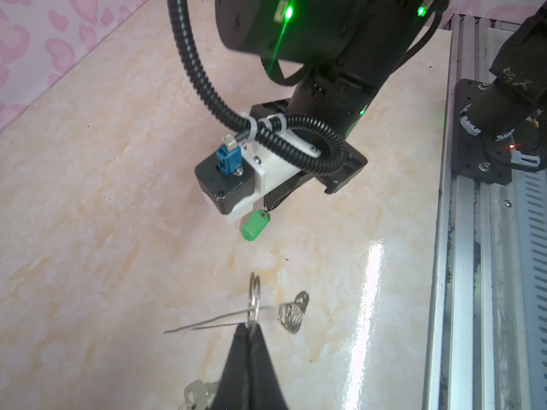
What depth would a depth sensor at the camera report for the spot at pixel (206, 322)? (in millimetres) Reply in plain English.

258 millimeters.

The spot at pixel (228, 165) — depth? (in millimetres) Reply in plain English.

Estimated at 142 millimeters.

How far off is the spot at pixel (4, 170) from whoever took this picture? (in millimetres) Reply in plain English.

It's 321 millimeters away.

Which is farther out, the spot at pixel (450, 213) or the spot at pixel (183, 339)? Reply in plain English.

Farther: the spot at pixel (450, 213)

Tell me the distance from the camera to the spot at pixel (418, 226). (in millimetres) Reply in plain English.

332 millimeters, roughly.

